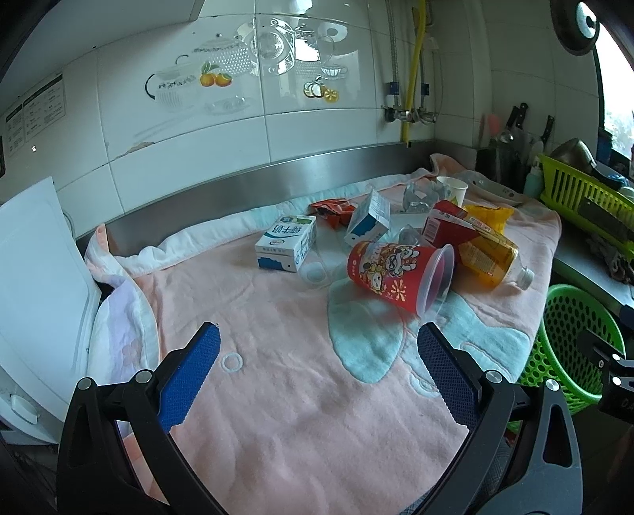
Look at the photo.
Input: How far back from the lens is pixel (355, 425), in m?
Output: 0.168 metres.
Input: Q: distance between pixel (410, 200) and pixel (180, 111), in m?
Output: 0.486 metres.
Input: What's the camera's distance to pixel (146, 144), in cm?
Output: 32.7 centimetres.
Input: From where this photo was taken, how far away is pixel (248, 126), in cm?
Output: 43.0 centimetres.
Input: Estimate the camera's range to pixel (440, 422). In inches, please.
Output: 6.1 inches.
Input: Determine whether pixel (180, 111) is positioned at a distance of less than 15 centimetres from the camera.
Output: No.
